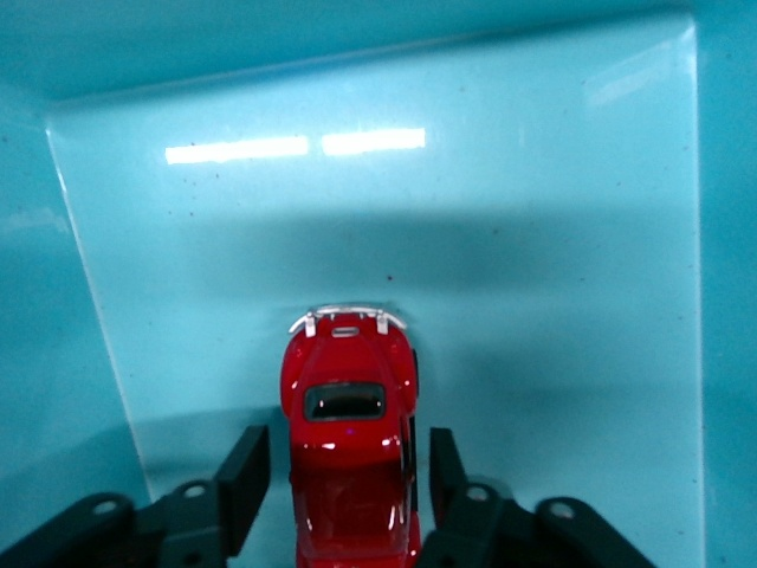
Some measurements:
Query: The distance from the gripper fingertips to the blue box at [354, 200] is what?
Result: ~8.9 cm
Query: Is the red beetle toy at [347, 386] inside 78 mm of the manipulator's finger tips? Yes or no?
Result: yes
